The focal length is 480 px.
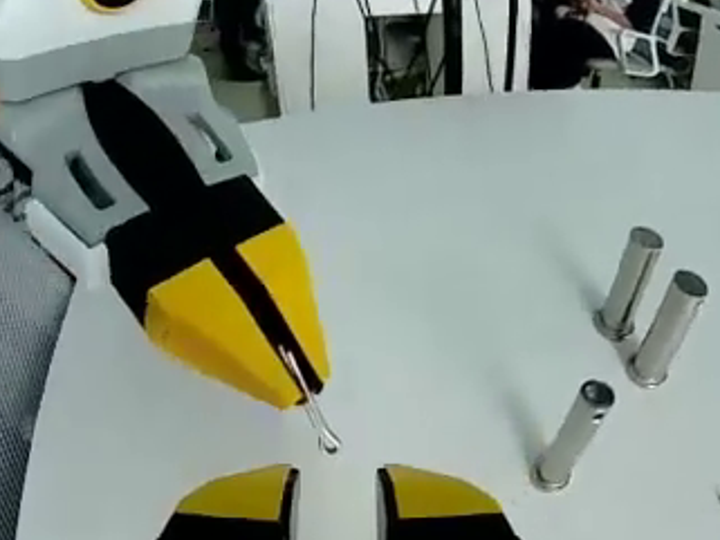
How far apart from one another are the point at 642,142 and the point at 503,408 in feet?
1.313

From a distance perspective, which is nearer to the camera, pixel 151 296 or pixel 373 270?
pixel 151 296

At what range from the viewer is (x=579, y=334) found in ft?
0.809

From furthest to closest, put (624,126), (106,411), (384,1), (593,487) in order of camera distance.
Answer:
1. (384,1)
2. (624,126)
3. (106,411)
4. (593,487)

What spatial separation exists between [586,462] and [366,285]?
0.161m

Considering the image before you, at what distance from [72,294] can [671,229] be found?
45.2 centimetres

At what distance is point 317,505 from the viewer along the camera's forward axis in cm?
18.0

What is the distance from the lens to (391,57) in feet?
8.377

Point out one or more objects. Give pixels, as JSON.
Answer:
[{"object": "thin cotter pin", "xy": [321, 424]}]

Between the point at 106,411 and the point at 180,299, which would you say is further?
the point at 106,411

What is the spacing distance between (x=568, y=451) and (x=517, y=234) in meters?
0.191

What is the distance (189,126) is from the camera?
14.6 cm

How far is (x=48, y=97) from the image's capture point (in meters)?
0.124

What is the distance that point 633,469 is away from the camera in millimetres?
179

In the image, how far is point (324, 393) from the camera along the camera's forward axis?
0.739 ft

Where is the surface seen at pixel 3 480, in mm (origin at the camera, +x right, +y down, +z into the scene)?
(-192, 120, 188)

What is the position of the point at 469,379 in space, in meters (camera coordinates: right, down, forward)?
(0.055, 0.054, 0.229)

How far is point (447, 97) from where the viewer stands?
542 mm
